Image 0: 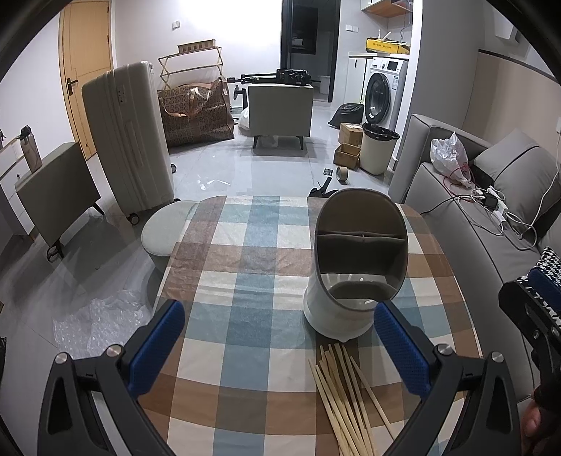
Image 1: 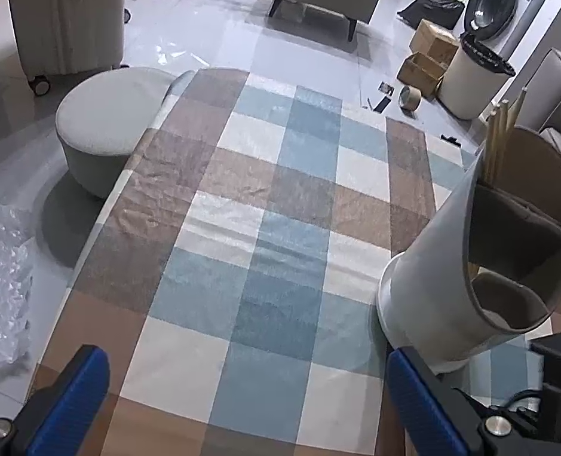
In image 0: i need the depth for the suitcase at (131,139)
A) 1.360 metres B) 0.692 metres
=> B
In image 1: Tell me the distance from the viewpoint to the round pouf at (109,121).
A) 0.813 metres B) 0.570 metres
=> B
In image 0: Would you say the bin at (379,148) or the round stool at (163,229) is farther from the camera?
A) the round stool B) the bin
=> B
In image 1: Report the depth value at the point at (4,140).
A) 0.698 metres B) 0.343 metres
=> A
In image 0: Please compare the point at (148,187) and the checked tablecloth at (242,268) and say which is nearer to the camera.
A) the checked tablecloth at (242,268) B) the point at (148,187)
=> A
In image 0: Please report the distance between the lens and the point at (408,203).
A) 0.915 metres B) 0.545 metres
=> A
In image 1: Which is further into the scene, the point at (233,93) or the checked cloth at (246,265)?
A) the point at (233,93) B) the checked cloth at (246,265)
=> A
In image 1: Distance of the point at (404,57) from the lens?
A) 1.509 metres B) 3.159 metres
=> A
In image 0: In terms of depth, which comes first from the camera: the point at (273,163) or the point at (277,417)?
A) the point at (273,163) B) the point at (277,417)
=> B
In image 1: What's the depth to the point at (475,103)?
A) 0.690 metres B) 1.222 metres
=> B
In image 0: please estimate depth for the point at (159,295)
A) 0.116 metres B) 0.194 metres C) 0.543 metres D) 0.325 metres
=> D
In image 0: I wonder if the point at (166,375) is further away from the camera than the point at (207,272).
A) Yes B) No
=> B
